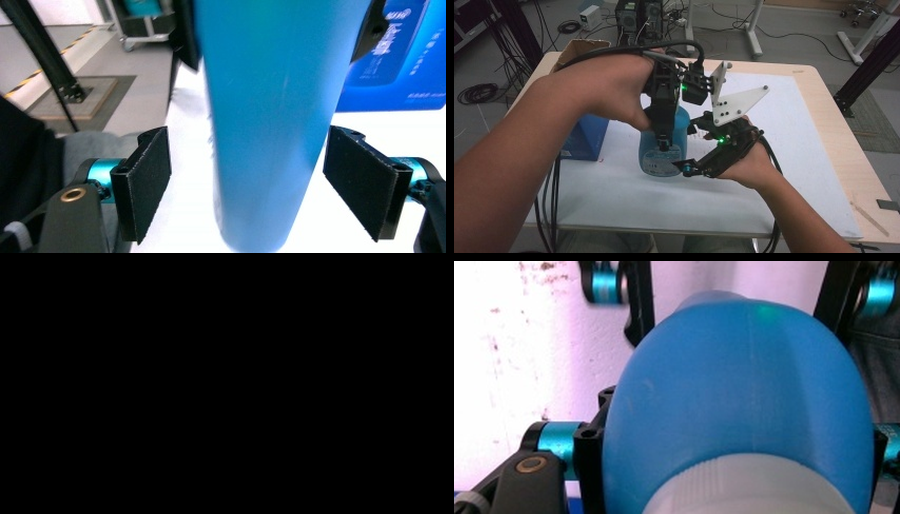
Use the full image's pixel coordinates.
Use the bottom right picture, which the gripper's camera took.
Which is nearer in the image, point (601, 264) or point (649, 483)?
point (649, 483)

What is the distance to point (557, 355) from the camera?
283mm

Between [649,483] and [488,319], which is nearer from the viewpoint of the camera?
[649,483]

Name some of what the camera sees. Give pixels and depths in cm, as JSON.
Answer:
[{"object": "bottle", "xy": [735, 406], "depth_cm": 7.0}]

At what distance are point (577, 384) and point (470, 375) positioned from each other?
9.8 cm

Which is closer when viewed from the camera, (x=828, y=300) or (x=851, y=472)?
(x=851, y=472)

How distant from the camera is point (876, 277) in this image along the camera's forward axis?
111mm

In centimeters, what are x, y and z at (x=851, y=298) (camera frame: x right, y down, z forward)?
(6.7, -3.4, 11.8)

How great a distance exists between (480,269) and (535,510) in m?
0.274

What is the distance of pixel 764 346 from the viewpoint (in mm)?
74

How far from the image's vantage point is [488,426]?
305mm

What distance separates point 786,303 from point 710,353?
0.703 ft

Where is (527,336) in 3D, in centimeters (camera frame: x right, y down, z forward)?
(-13.1, -4.4, 28.0)

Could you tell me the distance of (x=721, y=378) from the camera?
72 mm

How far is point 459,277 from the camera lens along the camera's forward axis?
269 mm

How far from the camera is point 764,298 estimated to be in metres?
0.261

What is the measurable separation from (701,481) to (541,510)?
3.1 centimetres

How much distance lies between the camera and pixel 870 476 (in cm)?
7.6
